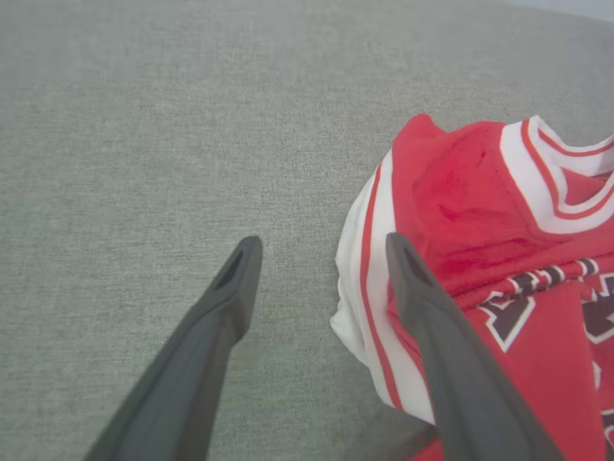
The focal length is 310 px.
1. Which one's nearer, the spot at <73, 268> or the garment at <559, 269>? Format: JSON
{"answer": "garment at <559, 269>"}
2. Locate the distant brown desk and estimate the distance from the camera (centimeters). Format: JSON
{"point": null, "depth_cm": null}
